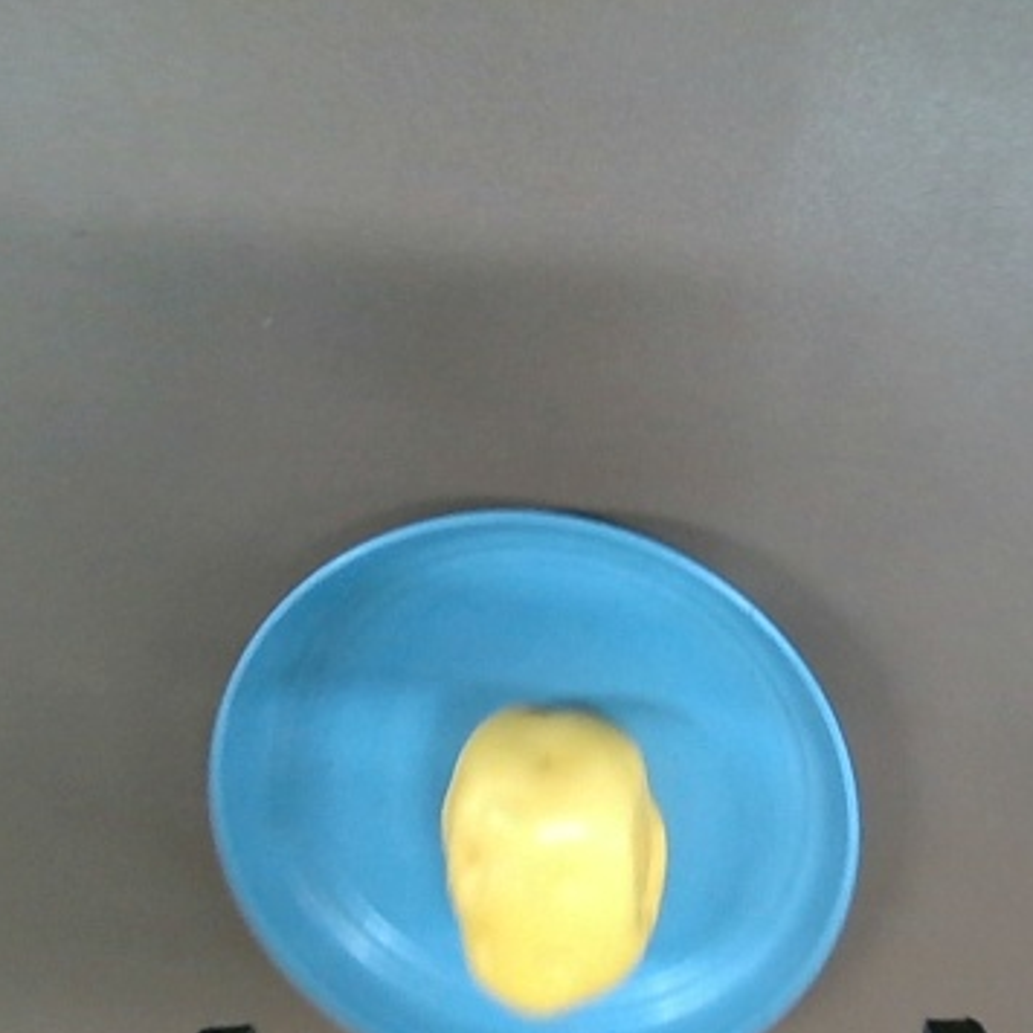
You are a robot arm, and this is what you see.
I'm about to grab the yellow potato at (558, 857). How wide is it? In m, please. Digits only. 0.064
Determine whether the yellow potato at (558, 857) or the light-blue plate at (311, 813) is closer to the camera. yellow potato
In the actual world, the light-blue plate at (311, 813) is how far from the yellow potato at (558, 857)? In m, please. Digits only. 0.102
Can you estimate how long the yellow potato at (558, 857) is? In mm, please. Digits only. 90
